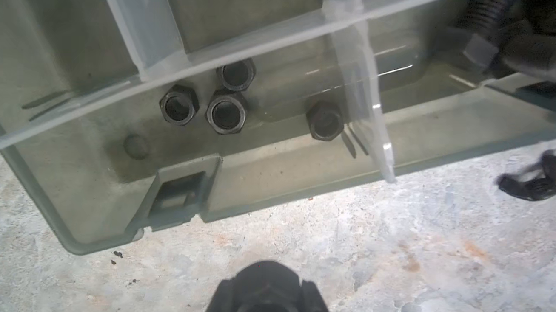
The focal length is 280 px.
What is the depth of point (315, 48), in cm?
15.1
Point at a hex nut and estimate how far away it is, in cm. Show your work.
Location: (180, 102)
Edges: (165, 119), (194, 91)
Size in the image = √((194 - 165)² + (119 - 91)²) = 40 px
True size ≈ 2.1 cm
Depth = focal length · true size / size in the image = 280 · 2.1 / 40 = 14.7 cm
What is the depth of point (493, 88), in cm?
14.8
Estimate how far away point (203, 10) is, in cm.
14.5
